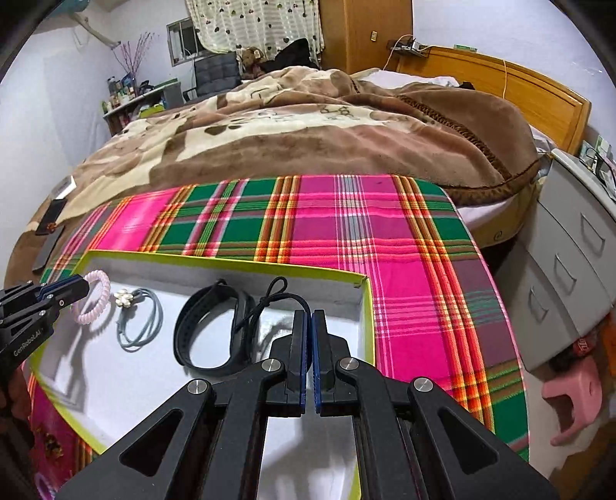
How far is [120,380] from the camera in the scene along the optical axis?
120mm

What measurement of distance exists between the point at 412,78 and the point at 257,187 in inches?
52.37

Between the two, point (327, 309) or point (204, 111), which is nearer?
point (327, 309)

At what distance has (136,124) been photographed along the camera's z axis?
940mm

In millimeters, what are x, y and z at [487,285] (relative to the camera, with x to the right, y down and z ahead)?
(155, 24, 159)

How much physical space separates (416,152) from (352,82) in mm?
820

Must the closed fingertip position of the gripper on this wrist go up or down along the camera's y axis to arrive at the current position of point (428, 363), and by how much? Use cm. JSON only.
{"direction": "down", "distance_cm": 3.1}

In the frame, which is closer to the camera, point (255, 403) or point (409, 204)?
point (255, 403)

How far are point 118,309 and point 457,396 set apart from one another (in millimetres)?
273

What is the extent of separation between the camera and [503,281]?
0.587 metres

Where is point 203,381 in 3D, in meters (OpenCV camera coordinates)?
(-0.034, 0.041, 0.066)

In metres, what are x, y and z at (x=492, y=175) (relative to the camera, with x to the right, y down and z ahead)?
(0.433, -0.191, 0.398)

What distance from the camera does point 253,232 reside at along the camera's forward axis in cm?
21.7

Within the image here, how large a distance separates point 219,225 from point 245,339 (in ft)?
0.447

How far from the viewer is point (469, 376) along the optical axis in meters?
0.115

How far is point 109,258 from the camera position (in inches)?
6.88

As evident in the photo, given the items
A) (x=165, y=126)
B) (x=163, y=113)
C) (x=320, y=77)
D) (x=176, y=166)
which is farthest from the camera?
(x=163, y=113)

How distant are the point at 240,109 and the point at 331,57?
143.9 cm

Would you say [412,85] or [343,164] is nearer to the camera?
[343,164]

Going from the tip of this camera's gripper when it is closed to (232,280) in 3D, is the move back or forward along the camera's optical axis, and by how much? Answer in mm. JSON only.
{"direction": "forward", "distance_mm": 29}

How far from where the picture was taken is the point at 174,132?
2.146 feet

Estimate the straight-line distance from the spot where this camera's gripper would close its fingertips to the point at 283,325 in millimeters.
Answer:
29

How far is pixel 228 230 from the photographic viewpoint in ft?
0.728

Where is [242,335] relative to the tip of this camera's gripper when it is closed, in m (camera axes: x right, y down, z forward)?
(-0.038, 0.009, 0.001)

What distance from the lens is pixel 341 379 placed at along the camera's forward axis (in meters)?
0.074

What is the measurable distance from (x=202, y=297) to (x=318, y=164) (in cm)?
36.0

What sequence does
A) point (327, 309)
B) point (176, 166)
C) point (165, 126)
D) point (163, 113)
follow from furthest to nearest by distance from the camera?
1. point (163, 113)
2. point (165, 126)
3. point (176, 166)
4. point (327, 309)
